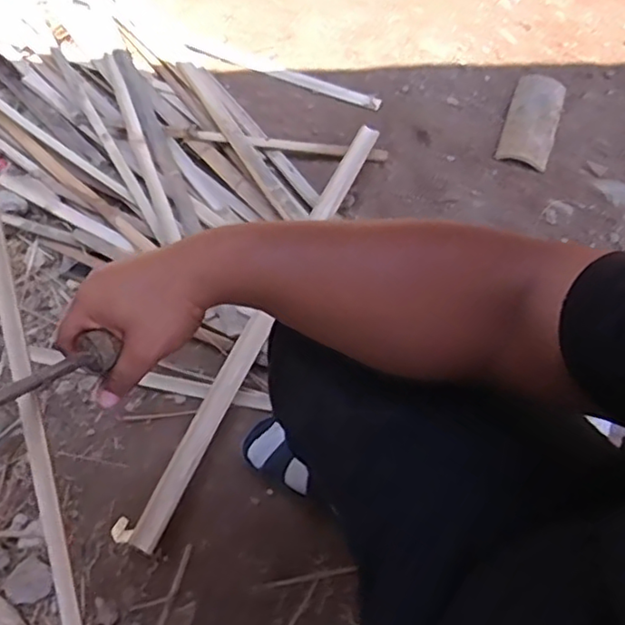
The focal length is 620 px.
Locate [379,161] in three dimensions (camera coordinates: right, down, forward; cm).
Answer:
(11.7, -26.5, 106.8)

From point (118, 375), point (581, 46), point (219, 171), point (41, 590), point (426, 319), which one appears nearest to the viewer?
point (426, 319)

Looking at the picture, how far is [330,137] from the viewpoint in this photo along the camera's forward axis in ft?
3.593

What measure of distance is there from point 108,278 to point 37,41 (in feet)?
3.116

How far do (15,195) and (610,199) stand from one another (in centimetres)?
96.0

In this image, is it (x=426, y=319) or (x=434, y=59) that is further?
(x=434, y=59)

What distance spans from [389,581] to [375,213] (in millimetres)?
666

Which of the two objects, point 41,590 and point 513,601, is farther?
point 41,590

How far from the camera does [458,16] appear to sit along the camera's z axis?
120.5 centimetres

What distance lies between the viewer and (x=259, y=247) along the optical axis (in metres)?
0.405

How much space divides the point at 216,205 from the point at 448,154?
40.1cm

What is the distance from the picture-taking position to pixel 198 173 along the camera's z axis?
103.3 centimetres

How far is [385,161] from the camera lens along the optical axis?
1.068m

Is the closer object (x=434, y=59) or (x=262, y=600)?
(x=262, y=600)

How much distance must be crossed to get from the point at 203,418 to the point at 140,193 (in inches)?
15.06

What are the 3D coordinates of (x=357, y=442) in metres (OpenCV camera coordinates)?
(0.033, 0.096, 0.470)

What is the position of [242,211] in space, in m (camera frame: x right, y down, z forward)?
(-0.115, -0.167, 1.009)

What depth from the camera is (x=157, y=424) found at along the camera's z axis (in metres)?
0.902

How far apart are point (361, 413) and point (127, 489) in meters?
0.509

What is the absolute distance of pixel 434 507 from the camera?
1.492 ft

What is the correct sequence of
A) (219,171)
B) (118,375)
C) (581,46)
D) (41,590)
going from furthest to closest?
(581,46), (219,171), (41,590), (118,375)

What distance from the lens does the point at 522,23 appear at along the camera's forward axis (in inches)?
46.66

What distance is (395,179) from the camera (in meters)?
1.055
